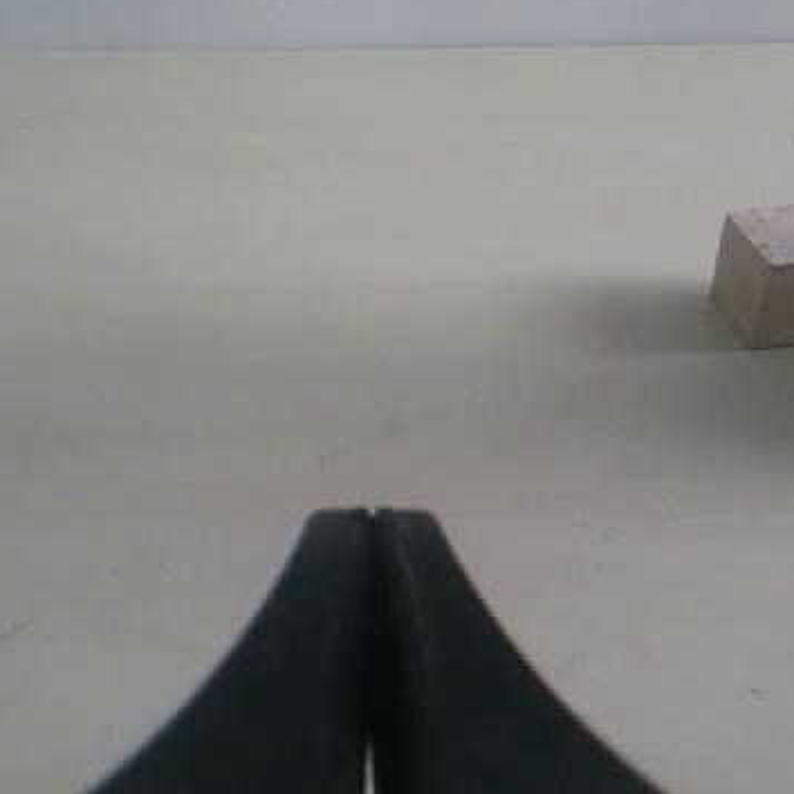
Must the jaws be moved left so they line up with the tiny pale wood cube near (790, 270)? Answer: no
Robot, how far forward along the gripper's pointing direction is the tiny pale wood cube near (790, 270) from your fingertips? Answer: 28.6cm
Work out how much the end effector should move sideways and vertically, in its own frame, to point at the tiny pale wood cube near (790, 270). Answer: 15.3cm right and 6.2cm down
